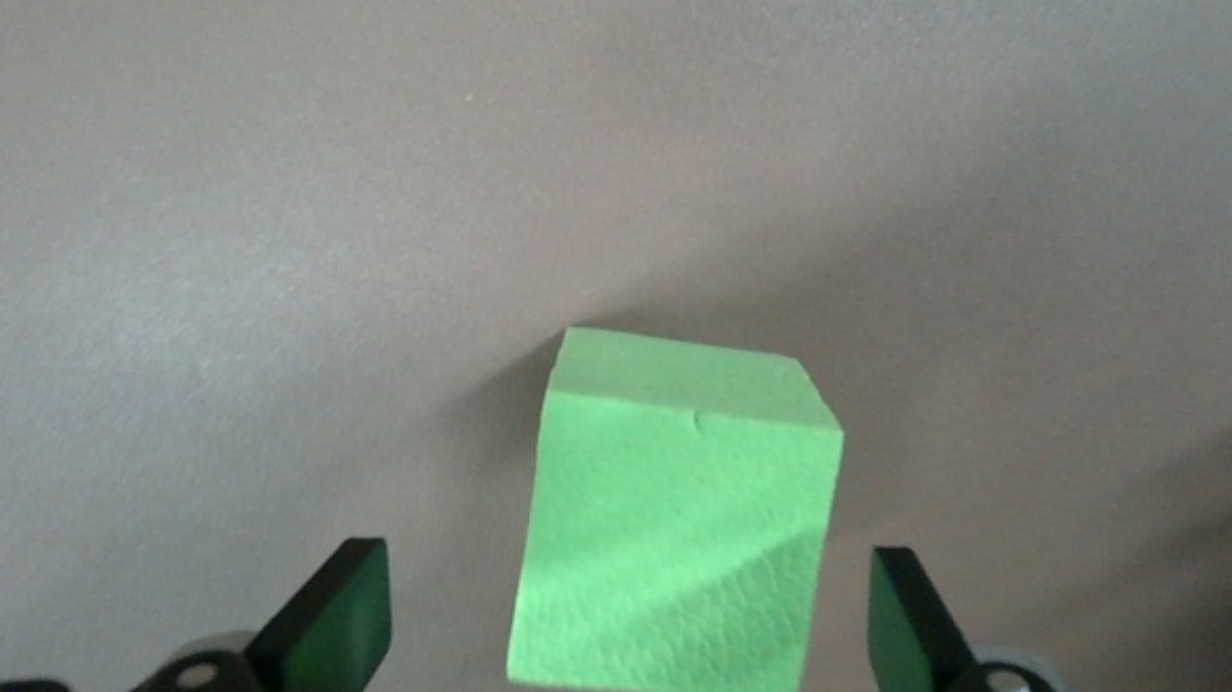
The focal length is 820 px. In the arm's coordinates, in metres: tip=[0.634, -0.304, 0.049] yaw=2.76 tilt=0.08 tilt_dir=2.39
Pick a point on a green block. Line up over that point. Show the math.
Green block: pixel (671, 511)
Going straight down, the gripper lands at: (630, 588)
Error right in the picture ~ 0.008 m
Error up in the picture ~ 0.023 m
Picture right, in the arm's axes = (cos(yaw), sin(yaw)) = (cos(2.76), sin(2.76)) = (-0.928, 0.372)
Picture up, in the arm's axes = (-sin(yaw), cos(yaw)) = (-0.372, -0.928)
Move = error right * picture right + error up * picture up = 0.008 * (-0.928, 0.372) + 0.023 * (-0.372, -0.928) = (-0.016, -0.018) m
Goal = tip + move = (0.634, -0.304) + (-0.016, -0.018) = (0.618, -0.322) m
Length of the move = sqrt((-0.016)**2 + (-0.018)**2) = 0.024 m
Lined up already (within 0.02 m)? 0.024 >= 0.02, so no
